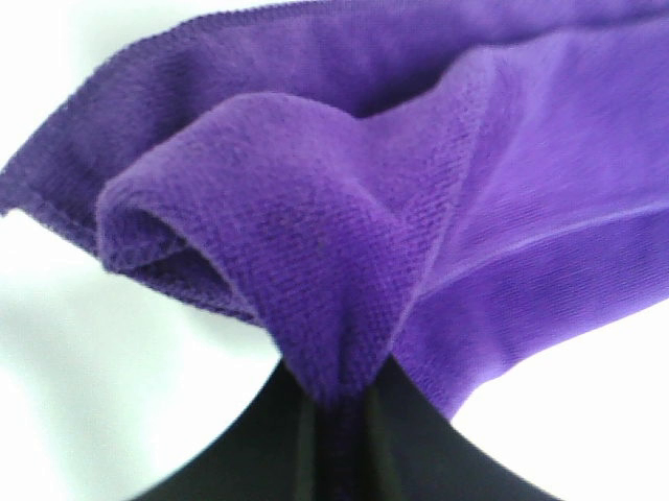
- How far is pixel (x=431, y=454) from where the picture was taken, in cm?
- about 7 centimeters
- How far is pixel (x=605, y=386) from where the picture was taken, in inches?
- about 9 inches
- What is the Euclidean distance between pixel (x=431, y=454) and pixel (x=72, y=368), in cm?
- about 14 centimeters
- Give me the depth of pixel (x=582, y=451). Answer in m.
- about 0.22 meters
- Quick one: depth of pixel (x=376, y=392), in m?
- about 0.09 meters
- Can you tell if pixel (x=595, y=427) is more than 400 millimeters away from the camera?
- no
